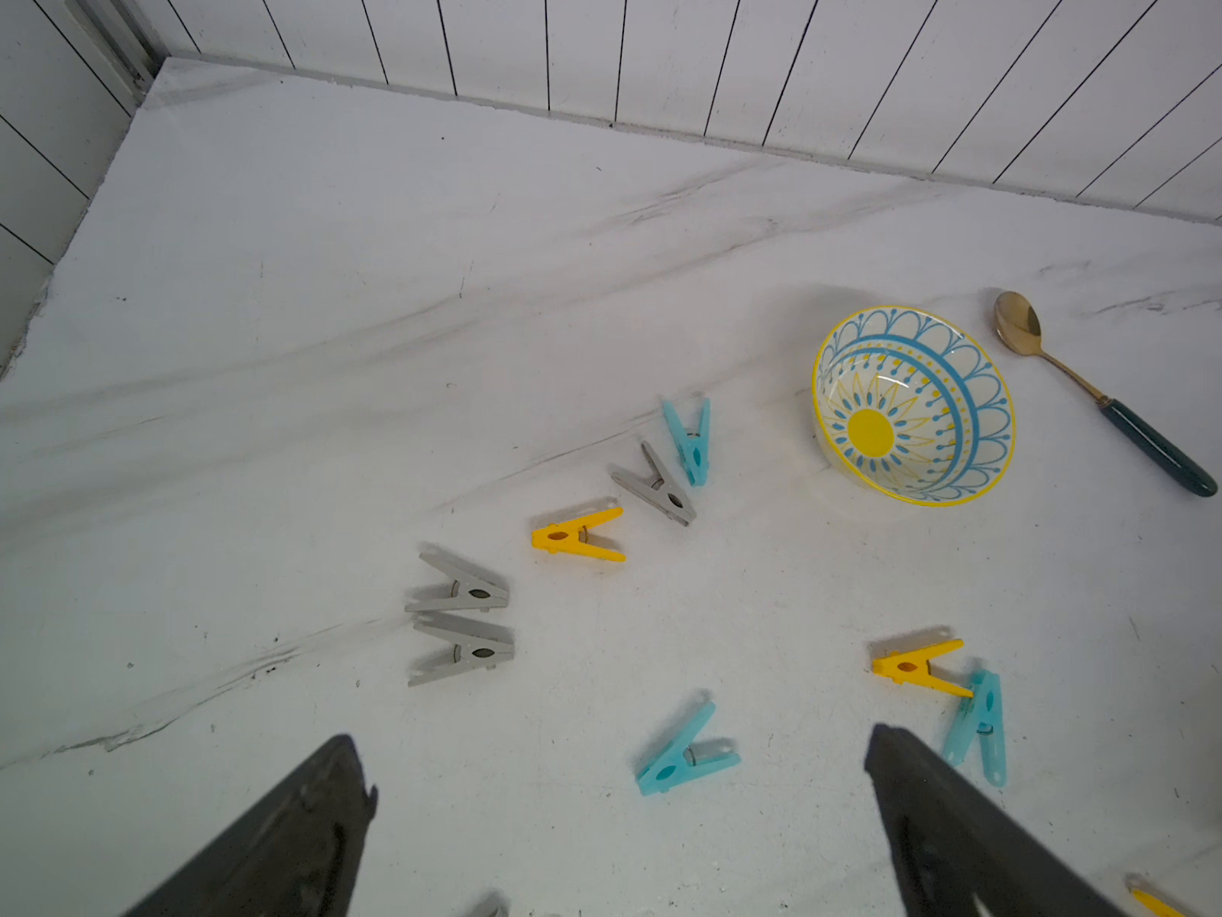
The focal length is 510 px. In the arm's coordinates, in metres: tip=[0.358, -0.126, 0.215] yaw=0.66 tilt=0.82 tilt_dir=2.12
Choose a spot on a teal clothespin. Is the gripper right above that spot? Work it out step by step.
Teal clothespin: pixel (694, 444)
Where the gripper would land: (560, 687)
Error right in the picture ≈ 0.081 m
Error up in the picture ≈ 0.134 m
Picture right, in the arm's axes = (cos(yaw), sin(yaw)) = (cos(0.66), sin(0.66)) = (0.790, 0.613)
Picture up, in the arm's axes = (-sin(yaw), cos(yaw)) = (-0.613, 0.790)
Move = error right · picture right + error up · picture up = 0.081 · (0.790, 0.613) + 0.134 · (-0.613, 0.790) = (-0.018, 0.156) m
New position = tip + move = (0.358, -0.126) + (-0.018, 0.156) = (0.340, 0.030) m
Distance to move = √((-0.018)² + 0.156²) = 0.157 m
Lined up (within 0.02 m)? 0.157 ≥ 0.02, so no
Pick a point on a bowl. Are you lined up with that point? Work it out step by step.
Bowl: pixel (913, 403)
Where the gripper would land: (560, 687)
Error right in the picture ≈ 0.230 m
Error up in the picture ≈ 0.164 m
Picture right, in the arm's axes = (cos(yaw), sin(yaw)) = (cos(0.66), sin(0.66)) = (0.790, 0.613)
Picture up, in the arm's axes = (-sin(yaw), cos(yaw)) = (-0.613, 0.790)
Move = error right · picture right + error up · picture up = 0.230 · (0.790, 0.613) + 0.164 · (-0.613, 0.790) = (0.081, 0.271) m
New position = tip + move = (0.358, -0.126) + (0.081, 0.271) = (0.439, 0.145) m
Distance to move = √(0.081² + 0.271²) = 0.283 m
Lined up (within 0.02 m)? 0.283 ≥ 0.02, so no
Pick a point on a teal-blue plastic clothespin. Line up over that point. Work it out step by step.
Teal-blue plastic clothespin: pixel (979, 714)
Where the gripper would land: (560, 687)
Error right in the picture ≈ 0.235 m
Error up in the picture ≈ -0.014 m
Picture right, in the arm's axes = (cos(yaw), sin(yaw)) = (cos(0.66), sin(0.66)) = (0.790, 0.613)
Picture up, in the arm's axes = (-sin(yaw), cos(yaw)) = (-0.613, 0.790)
Move = error right · picture right + error up · picture up = 0.235 · (0.790, 0.613) + (-0.014) · (-0.613, 0.790) = (0.194, 0.133) m
New position = tip + move = (0.358, -0.126) + (0.194, 0.133) = (0.552, 0.007) m
Distance to move = √(0.194² + 0.133²) = 0.235 m
Lined up before moving (within 0.02 m)? 0.235 ≥ 0.02, so no
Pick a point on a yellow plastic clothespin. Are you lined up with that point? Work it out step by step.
Yellow plastic clothespin: pixel (561, 536)
Where the gripper would land: (560, 687)
Error right in the picture ≈ -0.001 m
Error up in the picture ≈ 0.078 m
Picture right, in the arm's axes = (cos(yaw), sin(yaw)) = (cos(0.66), sin(0.66)) = (0.790, 0.613)
Picture up, in the arm's axes = (-sin(yaw), cos(yaw)) = (-0.613, 0.790)
Move = error right · picture right + error up · picture up = -0.001 · (0.790, 0.613) + 0.078 · (-0.613, 0.790) = (-0.049, 0.061) m
New position = tip + move = (0.358, -0.126) + (-0.049, 0.061) = (0.309, -0.065) m
Distance to move = √((-0.049)² + 0.061²) = 0.078 m
Lined up (within 0.02 m)? 0.078 ≥ 0.02, so no
